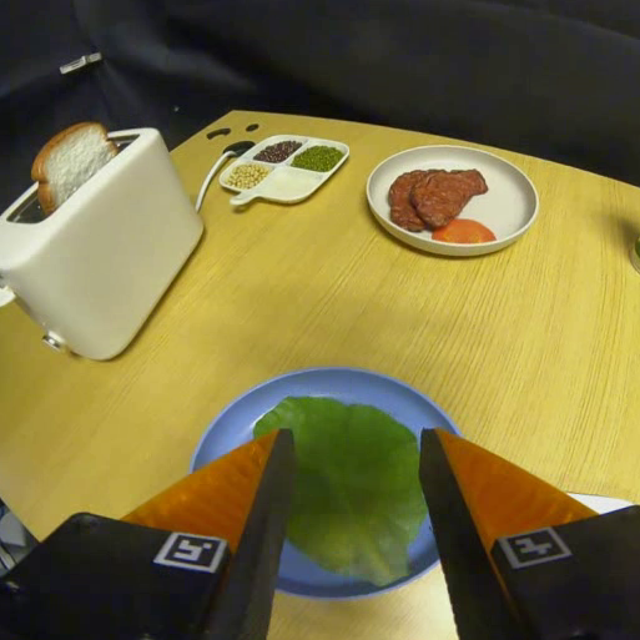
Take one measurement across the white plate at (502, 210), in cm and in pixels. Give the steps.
True size ≈ 20.7 cm
Edges: (367, 188), (537, 212)
Size in pixels = √((537 − 367)² + (212 − 188)²) = 172 px
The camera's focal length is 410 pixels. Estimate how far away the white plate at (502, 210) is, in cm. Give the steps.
Distance = focal length × true size ÷ size in pixels = 410 × 20.7 ÷ 172 = 49.3 cm
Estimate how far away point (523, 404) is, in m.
0.31
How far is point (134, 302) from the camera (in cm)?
36.9
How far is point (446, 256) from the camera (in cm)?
42.8
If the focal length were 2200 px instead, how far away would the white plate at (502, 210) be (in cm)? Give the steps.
Distance = focal length × true size ÷ size in pixels = 2200 × 20.7 ÷ 172 = 264.8 cm
